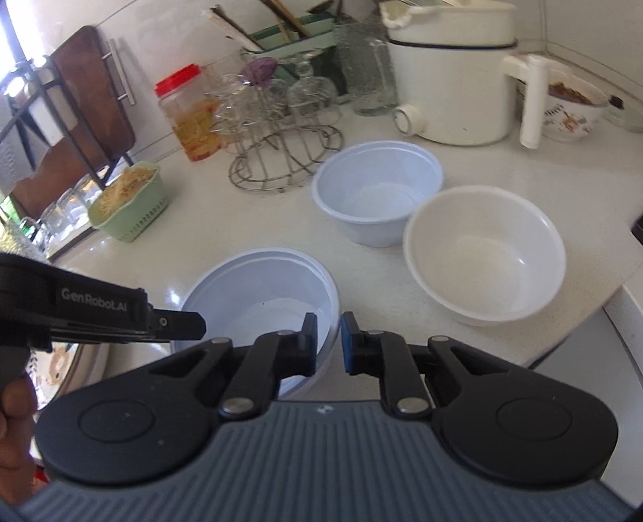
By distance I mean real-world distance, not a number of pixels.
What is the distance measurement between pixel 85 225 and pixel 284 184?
43.7 cm

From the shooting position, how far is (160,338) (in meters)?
0.138

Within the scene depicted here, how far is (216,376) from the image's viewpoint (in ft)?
0.234

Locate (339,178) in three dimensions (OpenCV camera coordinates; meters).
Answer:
(0.015, -0.068, 0.294)

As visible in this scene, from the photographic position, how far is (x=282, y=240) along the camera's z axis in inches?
11.69

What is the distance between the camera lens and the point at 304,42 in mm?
392

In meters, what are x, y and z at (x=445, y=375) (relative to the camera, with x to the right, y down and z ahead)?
(0.033, 0.035, 0.071)

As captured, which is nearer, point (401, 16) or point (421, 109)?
point (401, 16)

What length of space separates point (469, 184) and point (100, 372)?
425 mm

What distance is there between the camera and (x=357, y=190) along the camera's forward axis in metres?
0.311

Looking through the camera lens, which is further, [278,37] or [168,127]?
[168,127]

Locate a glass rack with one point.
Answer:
[282, 157]

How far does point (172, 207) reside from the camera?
0.407 m

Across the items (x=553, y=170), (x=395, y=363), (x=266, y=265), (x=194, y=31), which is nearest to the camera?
(x=395, y=363)

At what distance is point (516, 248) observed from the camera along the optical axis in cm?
20.6

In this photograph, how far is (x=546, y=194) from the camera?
24.7 cm

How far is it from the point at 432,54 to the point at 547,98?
0.514ft

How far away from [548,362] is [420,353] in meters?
0.148
